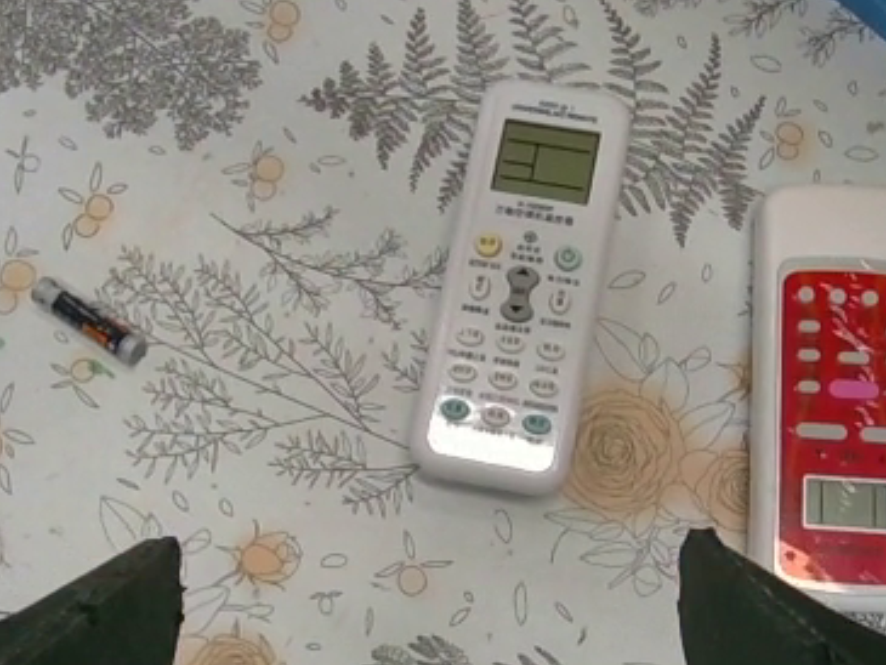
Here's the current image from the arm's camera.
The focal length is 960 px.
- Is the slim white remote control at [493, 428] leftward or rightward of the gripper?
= right
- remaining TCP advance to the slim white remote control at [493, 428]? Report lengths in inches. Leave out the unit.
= 4.2
